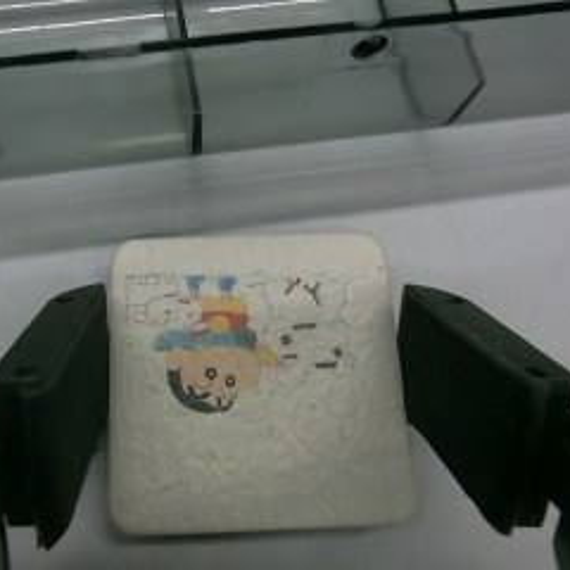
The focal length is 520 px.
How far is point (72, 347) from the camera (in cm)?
7.4
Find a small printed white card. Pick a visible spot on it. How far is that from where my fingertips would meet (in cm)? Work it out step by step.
Where the fingertips would meet: pixel (255, 319), depth ≈ 11.4 cm
Small printed white card: pixel (257, 428), depth ≈ 8.6 cm
Forward = object depth − fingertip depth = 8.6 − 11.4 = -2.8 cm
Right of the fingertips ≈ -0.2 cm
Down from the fingertips ≈ 1.6 cm
Straight-line distance = √(forward² + right² + down²) = √((-2.8)² + (-0.2)² + 1.6²) = 3.2 cm
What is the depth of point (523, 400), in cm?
6.6
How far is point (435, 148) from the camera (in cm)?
13.1
